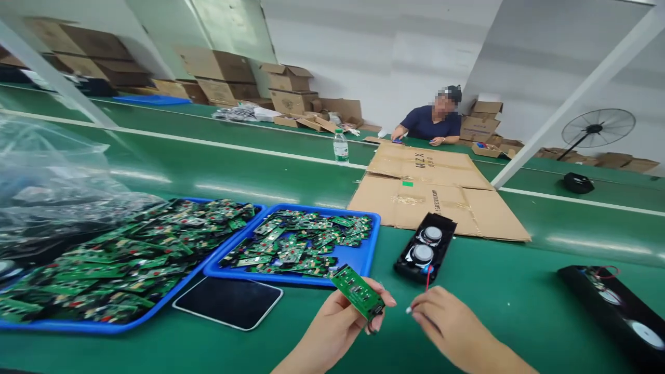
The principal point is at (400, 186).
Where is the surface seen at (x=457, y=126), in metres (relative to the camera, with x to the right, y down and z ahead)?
(0.497, -0.693, 1.427)

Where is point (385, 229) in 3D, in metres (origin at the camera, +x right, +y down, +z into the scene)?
(-0.046, 0.180, 0.519)

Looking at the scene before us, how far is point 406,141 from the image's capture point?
1.549 meters

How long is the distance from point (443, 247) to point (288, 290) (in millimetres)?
379

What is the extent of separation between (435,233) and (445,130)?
4.400 feet

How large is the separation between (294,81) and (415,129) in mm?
2430

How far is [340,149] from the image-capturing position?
0.763 meters

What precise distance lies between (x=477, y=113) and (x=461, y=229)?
2.940 meters

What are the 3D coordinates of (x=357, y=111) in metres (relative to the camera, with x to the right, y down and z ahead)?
(-0.767, -1.798, 2.986)

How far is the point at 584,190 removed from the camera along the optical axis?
1068 millimetres

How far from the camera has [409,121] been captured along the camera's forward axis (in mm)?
1512

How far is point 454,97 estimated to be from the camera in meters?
1.240

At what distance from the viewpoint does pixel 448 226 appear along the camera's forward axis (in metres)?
0.486

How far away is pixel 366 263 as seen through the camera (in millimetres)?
409

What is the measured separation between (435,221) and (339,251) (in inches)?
11.29

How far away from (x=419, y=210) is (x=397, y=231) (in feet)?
0.451

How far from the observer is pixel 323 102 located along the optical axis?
9.265ft

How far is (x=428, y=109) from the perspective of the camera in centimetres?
137.5
